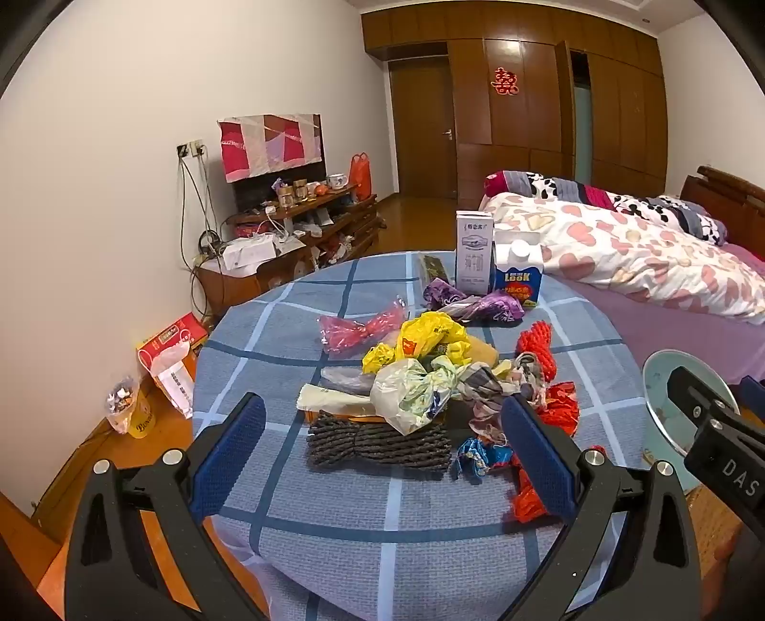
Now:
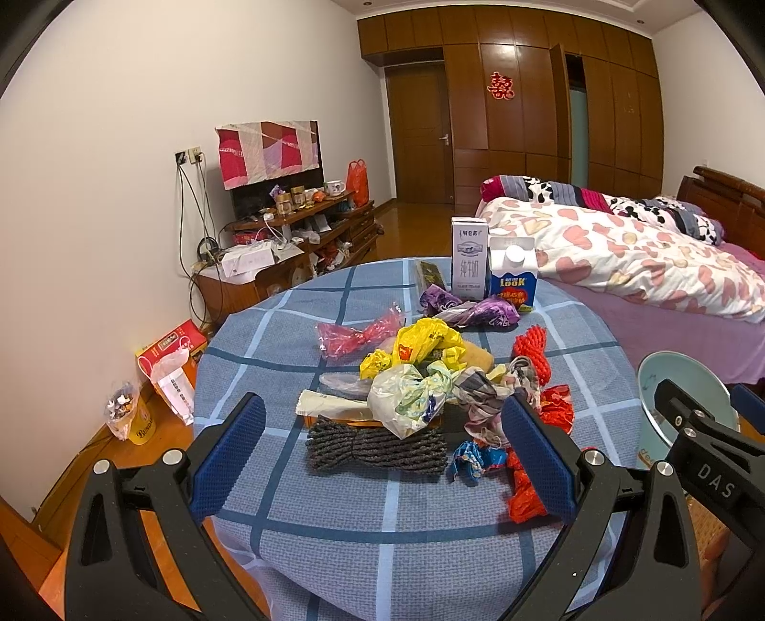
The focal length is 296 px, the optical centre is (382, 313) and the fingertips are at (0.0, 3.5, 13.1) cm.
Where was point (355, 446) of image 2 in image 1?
[358, 442]
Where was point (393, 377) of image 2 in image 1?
[397, 372]
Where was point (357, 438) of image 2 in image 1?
[359, 434]
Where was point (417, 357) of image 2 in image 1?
[421, 351]
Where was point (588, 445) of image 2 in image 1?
[592, 444]
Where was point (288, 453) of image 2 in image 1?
[289, 449]
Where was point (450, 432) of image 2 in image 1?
[454, 428]
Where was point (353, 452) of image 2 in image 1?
[355, 448]
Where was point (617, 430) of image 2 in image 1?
[623, 429]
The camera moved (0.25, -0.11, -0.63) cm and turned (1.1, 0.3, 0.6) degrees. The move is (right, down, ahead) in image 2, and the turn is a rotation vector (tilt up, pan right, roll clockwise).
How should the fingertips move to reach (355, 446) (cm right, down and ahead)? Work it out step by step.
Match in image 1: (358, 442)
Lens distortion: small
Without the rotation = (358, 442) rotated by (-1.1, -0.3, -0.6) degrees = (358, 449)
Disparity in x = 358 - 355 = 3 px, too small to triangulate
Estimated depth ≈ 23.2 cm
Right of the camera ≈ -2.3 cm
Down from the camera ≈ 11.2 cm
Offset = (right, down, depth) - fingertips = (-2.3, 11.2, 23.2) - (0.0, 3.5, 13.1) = (-2.3, 7.7, 10.1) cm
Is that point where the fingertips would close? no
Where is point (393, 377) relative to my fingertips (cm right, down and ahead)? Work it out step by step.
Match in image 1: (397, 372)
Lens distortion: small
Without the rotation = (397, 372) rotated by (-1.1, -0.3, -0.6) degrees = (396, 378)
Disparity in x = 396 - 393 = 3 px, too small to triangulate
Estimated depth ≈ 25.5 cm
Right of the camera = (x - centre x) * depth / focal length = (393 - 382) * 25.5 / 296 = 0.9 cm
Down from the camera = (y - centre y) * depth / focal length = (377 - 313) * 25.5 / 296 = 5.5 cm
Offset = (right, down, depth) - fingertips = (0.9, 5.5, 25.5) - (0.0, 3.5, 13.1) = (0.9, 2.0, 12.4) cm
Is that point where the fingertips would close? no
